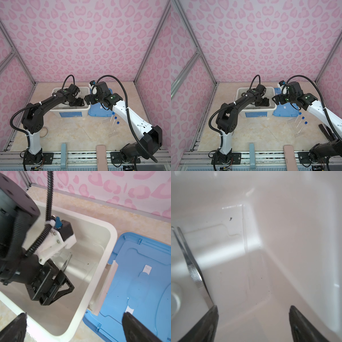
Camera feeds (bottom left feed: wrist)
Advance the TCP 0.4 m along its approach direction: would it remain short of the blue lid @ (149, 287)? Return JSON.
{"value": false}
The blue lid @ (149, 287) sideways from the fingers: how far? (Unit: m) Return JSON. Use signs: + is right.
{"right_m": 0.231}
